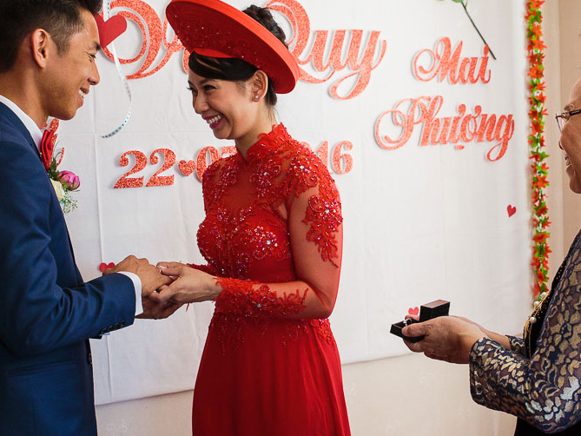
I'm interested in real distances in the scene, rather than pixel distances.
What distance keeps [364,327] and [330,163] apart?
2.35 ft

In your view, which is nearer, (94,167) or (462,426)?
(94,167)

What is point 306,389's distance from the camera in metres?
1.83

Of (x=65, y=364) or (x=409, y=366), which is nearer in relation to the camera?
(x=65, y=364)

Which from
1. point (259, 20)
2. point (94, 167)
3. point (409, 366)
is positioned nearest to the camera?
point (259, 20)

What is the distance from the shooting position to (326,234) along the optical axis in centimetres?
177

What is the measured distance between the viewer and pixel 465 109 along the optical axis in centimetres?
300

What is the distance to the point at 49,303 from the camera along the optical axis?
1409 millimetres

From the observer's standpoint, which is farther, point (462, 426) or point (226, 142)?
point (462, 426)

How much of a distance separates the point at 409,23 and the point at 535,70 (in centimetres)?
71

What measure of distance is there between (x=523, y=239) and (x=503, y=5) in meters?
1.12

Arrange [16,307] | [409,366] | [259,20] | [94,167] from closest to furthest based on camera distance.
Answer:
[16,307] → [259,20] → [94,167] → [409,366]

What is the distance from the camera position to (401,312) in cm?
291

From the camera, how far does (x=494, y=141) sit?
3.07 meters

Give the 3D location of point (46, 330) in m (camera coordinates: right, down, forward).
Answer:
(-0.50, 0.23, 1.41)

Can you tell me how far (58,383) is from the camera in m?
1.53

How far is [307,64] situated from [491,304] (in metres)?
1.44

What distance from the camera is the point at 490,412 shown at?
3.22 meters

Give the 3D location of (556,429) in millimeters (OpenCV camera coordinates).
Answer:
(476, 379, 1171)

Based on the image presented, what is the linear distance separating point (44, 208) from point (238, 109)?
2.16 ft

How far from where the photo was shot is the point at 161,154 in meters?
2.49

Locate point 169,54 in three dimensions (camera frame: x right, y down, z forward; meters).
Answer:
(-0.45, -0.61, 2.47)

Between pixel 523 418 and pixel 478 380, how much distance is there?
12cm
